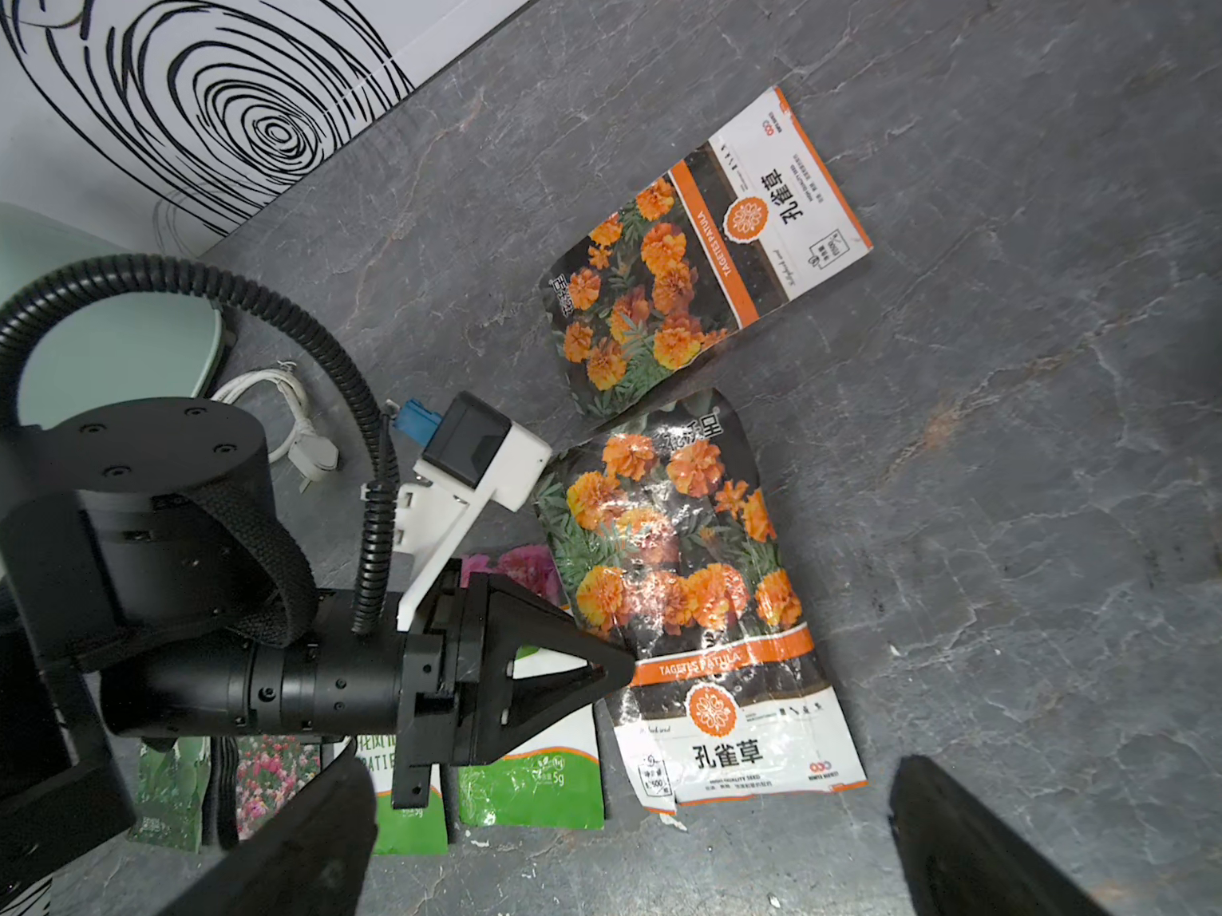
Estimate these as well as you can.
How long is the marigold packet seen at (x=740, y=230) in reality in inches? 6.9 inches
